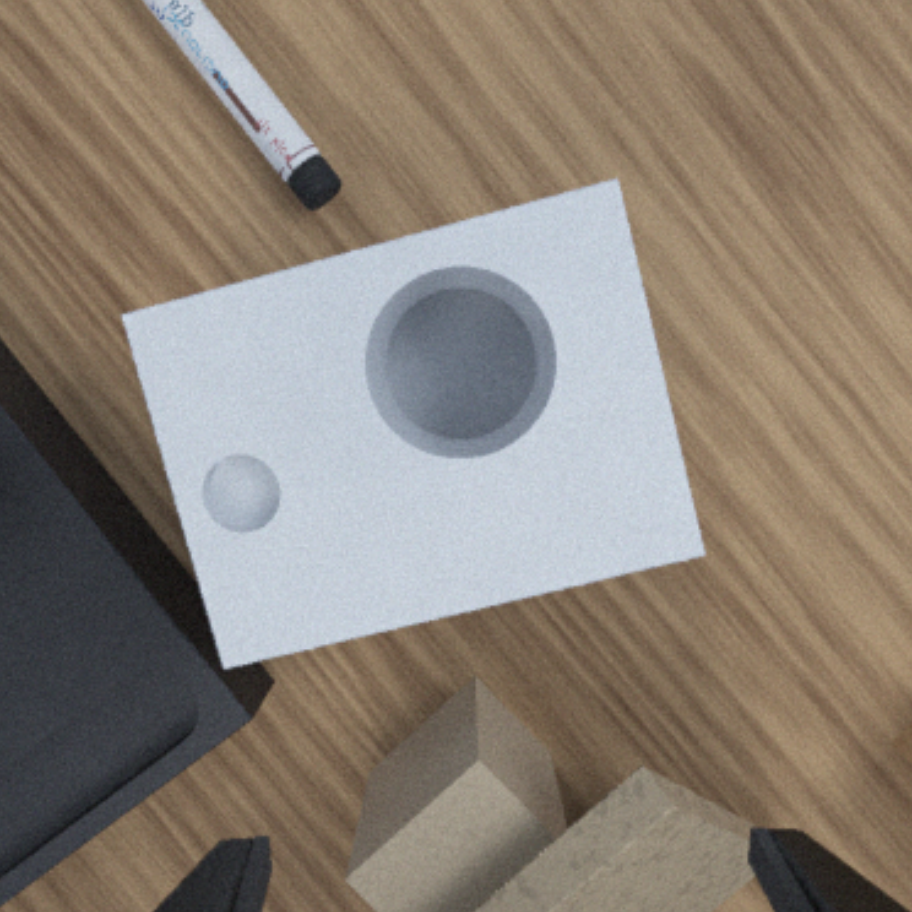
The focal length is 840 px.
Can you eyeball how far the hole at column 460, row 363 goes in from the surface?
approximately 4.7 cm
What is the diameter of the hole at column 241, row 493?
approximately 1.7 cm
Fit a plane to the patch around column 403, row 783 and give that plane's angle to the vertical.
approximately 0°
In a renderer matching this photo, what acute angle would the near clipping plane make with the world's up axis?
approximately 84°
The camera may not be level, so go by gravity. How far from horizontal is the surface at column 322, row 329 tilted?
approximately 0°
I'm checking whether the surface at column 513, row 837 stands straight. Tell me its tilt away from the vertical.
approximately 90°
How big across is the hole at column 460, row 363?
approximately 4.0 cm
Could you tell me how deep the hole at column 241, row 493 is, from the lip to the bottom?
approximately 0.6 cm
